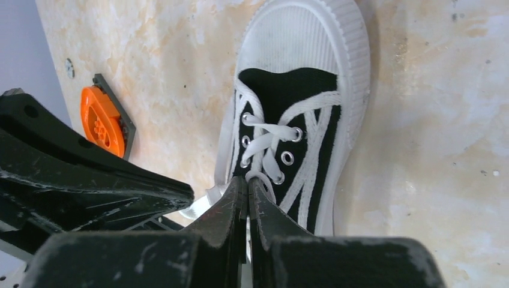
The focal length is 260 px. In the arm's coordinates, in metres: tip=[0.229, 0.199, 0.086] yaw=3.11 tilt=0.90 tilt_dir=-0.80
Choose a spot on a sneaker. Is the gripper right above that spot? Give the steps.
Sneaker: at (292, 122)
Going straight down, the gripper lands at: (266, 172)
Gap right in the picture ≈ 0.013 m
Gap up in the picture ≈ 0.033 m
Picture right, in the arm's axes = (cos(yaw), sin(yaw)) = (cos(3.11), sin(3.11)) = (-1.000, 0.032)
Picture up, in the arm's axes = (-sin(yaw), cos(yaw)) = (-0.032, -1.000)
Move = gap right × picture right + gap up × picture up = 0.013 × (-1.000, 0.032) + 0.033 × (-0.032, -1.000) = (-0.014, -0.033) m
Target = tip + move = (0.229, 0.199) + (-0.014, -0.033) = (0.215, 0.166) m
Distance to move = √((-0.014)² + (-0.033)²) = 0.036 m
Lined up (within 0.02 m)? 0.036 ≥ 0.02, so no
